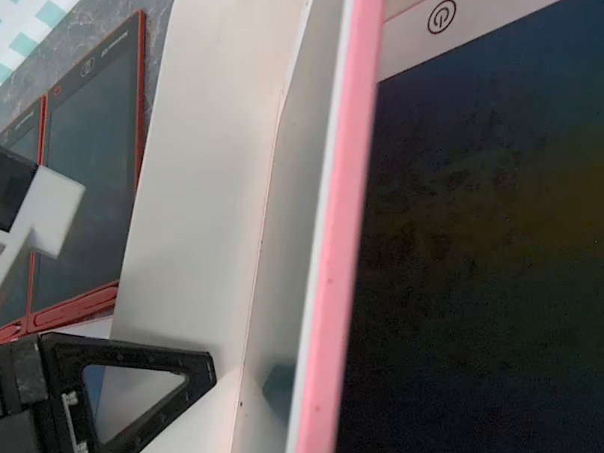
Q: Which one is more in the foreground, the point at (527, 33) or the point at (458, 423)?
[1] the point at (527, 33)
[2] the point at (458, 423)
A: 2
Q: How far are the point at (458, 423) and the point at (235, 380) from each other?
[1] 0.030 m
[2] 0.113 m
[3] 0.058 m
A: 2
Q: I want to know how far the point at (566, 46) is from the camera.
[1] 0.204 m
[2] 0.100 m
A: 1
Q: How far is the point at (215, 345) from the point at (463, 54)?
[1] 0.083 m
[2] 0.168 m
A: 2
